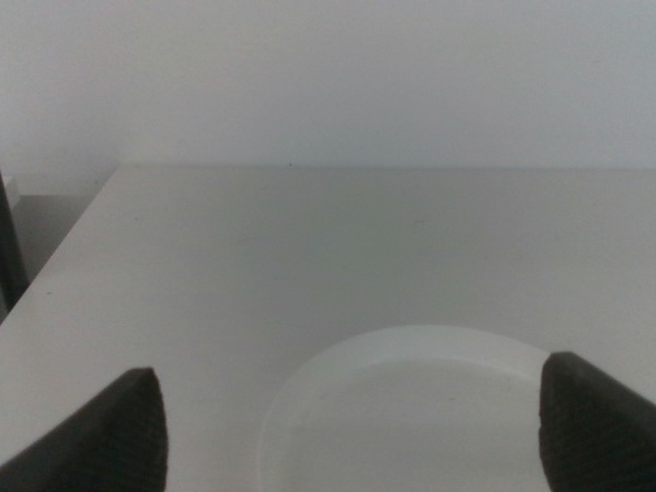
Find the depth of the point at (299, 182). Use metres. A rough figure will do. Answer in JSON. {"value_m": 0.61}
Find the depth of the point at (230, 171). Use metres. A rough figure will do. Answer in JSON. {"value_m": 0.64}
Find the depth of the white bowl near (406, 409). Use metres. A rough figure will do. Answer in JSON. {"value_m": 0.33}
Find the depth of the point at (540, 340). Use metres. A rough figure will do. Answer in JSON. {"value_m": 0.38}
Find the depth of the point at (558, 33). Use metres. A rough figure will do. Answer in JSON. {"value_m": 0.57}
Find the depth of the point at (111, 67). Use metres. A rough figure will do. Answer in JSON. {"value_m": 0.60}
